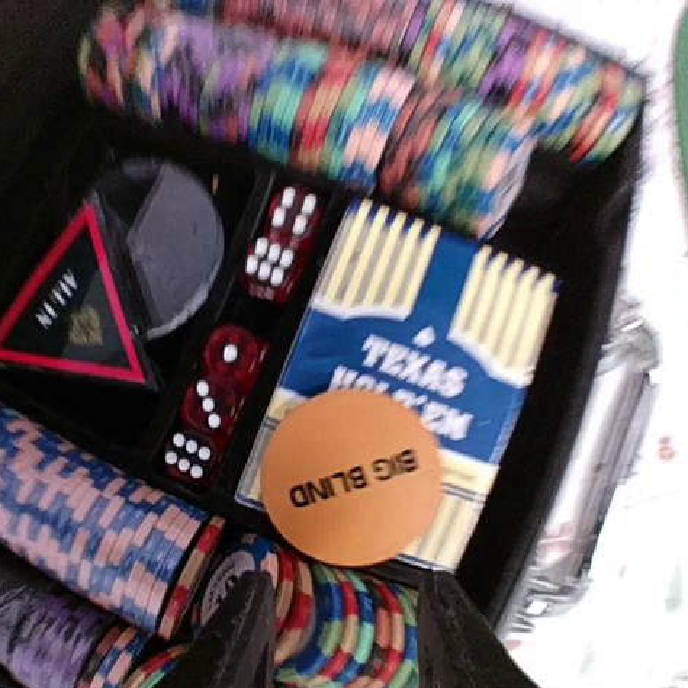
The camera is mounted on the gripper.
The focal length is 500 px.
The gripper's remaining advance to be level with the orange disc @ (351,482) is 3.5 cm.
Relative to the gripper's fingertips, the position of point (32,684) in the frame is lower.
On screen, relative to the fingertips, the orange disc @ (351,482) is higher.
